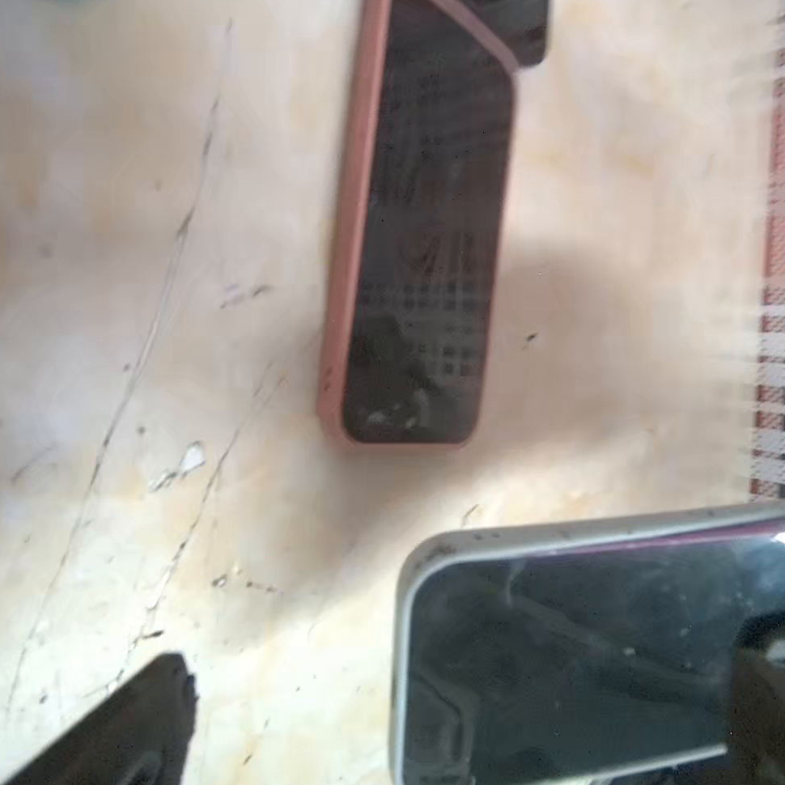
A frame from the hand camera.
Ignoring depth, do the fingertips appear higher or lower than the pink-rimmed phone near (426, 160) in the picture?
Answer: lower
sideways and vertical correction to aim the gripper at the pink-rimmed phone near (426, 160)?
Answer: 0.008 m left, 0.065 m up
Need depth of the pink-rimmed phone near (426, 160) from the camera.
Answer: about 0.192 m
